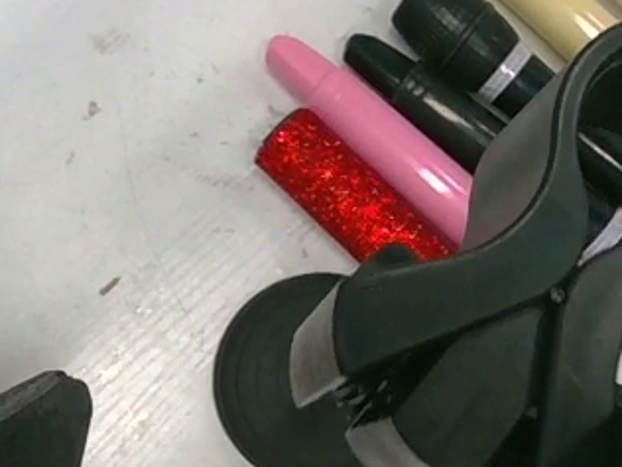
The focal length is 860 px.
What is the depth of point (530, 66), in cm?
44.8
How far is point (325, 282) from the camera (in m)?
0.444
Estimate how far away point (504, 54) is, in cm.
44.3
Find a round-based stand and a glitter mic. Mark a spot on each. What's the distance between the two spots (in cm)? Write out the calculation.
Round-based stand: at (288, 438), depth ≈ 42.6 cm
Glitter mic: at (333, 186), depth ≈ 42.5 cm
Offset in the image plane ≈ 12.7 cm
Depth offset = 42.6 - 42.5 = 0.1 cm
Total distance = √(offset in the image plane² + depth offset²) = √(12.7² + 0.1²) = 12.7 cm
